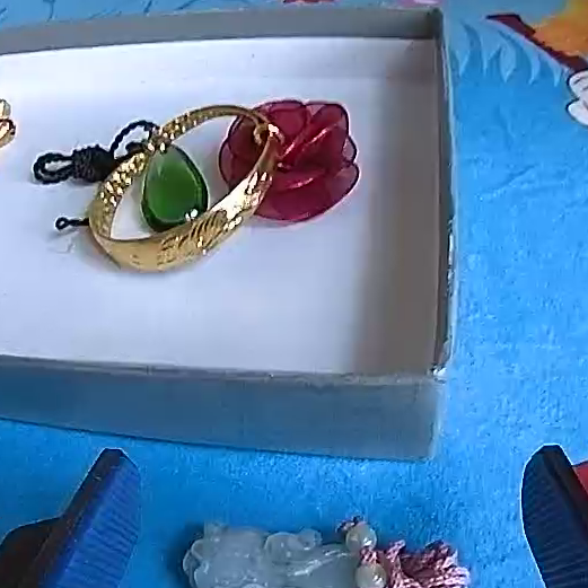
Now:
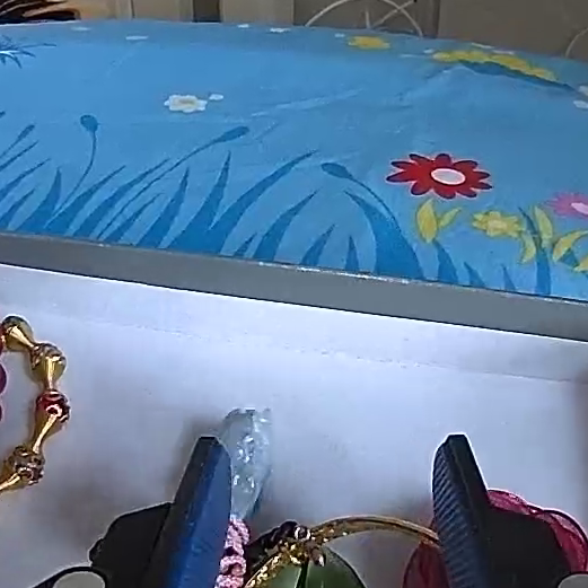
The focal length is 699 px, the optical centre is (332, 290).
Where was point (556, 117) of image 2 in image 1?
out of view
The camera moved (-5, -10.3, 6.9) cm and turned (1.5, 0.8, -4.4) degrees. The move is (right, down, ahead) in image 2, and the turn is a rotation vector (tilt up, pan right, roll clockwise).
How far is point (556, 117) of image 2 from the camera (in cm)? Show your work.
Same point in image 1: out of view, so can't triangulate
Depth ≈ 32.4 cm
